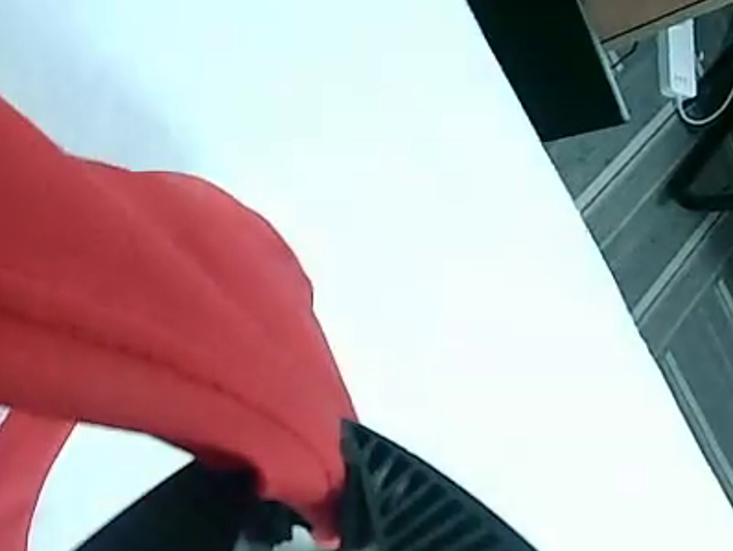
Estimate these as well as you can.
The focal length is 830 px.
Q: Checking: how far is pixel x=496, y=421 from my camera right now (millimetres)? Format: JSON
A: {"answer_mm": 320}
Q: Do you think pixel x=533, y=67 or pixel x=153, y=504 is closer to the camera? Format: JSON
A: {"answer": "pixel x=153, y=504"}
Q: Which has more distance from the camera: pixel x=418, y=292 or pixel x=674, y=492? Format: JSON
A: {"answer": "pixel x=674, y=492"}
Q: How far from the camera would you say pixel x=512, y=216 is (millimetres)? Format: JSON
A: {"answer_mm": 335}
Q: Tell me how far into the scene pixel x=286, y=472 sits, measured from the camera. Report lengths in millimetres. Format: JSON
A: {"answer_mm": 121}
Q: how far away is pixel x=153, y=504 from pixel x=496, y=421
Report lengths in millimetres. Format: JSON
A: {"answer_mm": 227}
